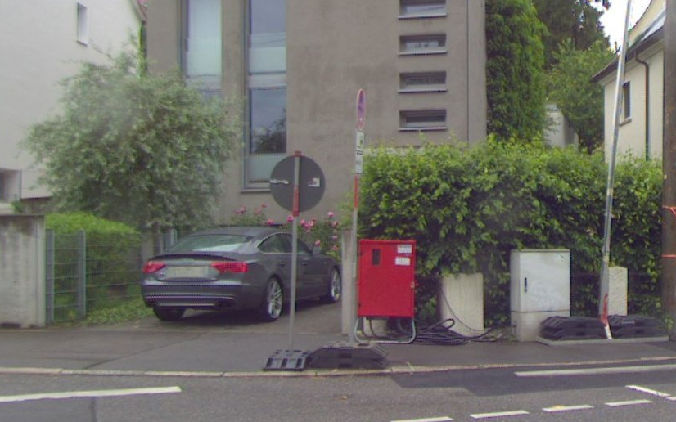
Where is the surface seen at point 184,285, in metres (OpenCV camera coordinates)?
(-2.10, 1.02, 12.07)

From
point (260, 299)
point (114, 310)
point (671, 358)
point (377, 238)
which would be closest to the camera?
point (671, 358)

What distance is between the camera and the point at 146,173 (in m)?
15.8

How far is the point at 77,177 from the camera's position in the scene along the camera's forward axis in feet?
51.7

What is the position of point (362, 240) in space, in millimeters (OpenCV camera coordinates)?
(334, 364, 10521)

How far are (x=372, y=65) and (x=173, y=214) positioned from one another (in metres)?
5.50

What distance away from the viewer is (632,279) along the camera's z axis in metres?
11.8

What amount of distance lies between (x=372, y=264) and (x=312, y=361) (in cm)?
217

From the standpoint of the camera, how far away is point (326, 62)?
754 inches

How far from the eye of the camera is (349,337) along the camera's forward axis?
35.1ft

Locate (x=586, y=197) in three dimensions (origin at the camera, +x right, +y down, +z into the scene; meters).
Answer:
(3.64, -0.21, 11.51)

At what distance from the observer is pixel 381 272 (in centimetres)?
1047

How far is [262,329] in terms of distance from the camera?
437 inches

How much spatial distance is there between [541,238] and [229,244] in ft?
14.7

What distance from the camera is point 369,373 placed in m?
8.44

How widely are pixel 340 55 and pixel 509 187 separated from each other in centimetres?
904

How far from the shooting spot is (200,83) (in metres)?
16.8

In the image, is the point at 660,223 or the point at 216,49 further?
the point at 216,49

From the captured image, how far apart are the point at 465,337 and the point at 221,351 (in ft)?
10.6

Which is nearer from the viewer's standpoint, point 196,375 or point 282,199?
point 196,375

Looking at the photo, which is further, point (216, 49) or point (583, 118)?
point (583, 118)

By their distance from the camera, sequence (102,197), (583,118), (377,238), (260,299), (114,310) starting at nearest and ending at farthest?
1. (377,238)
2. (260,299)
3. (114,310)
4. (102,197)
5. (583,118)

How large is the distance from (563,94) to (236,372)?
110ft
